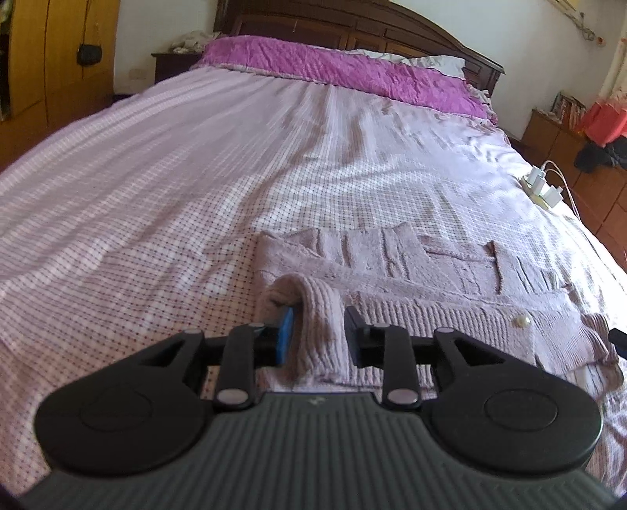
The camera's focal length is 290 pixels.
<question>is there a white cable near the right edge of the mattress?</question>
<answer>yes, a white cable with a plug or adapter is there.</answer>
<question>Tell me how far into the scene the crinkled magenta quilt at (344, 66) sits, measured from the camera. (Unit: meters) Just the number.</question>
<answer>1.269</answer>
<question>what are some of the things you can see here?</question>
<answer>bed, folded knitwear, headboard, wooden furniture, white cable, gripper</answer>
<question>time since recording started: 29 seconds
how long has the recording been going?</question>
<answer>29 seconds</answer>
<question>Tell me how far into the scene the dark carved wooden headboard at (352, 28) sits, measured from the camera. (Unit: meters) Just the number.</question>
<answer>1.574</answer>
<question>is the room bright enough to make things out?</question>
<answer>yes, it's evenly lit and things are easy to make out.</answer>
